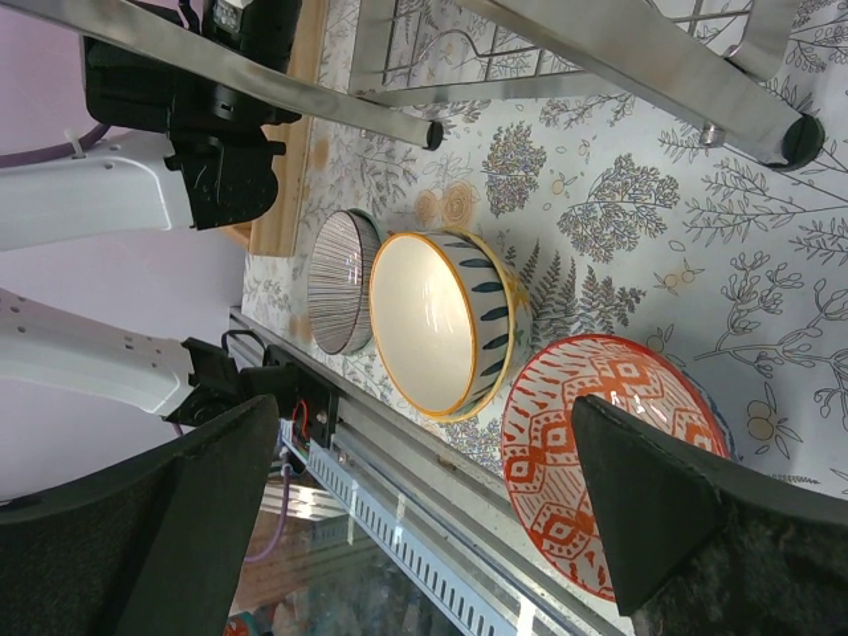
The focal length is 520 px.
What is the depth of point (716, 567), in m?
0.064
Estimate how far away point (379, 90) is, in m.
0.374
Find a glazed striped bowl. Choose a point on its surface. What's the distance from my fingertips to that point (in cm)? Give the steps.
Where the fingertips would meet: at (426, 389), depth ≈ 14.9 cm
Glazed striped bowl: at (440, 308), depth ≈ 35.0 cm
Ahead = object depth - fingertip depth = 35.0 - 14.9 = 20.1 cm
Right of the fingertips ≈ 0.9 cm
Down from the fingertips ≈ -2.9 cm
Total distance = √(ahead² + right² + down²) = √(20.1² + 0.9² + (-2.9)²) = 20.3 cm
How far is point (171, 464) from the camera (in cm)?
8.5
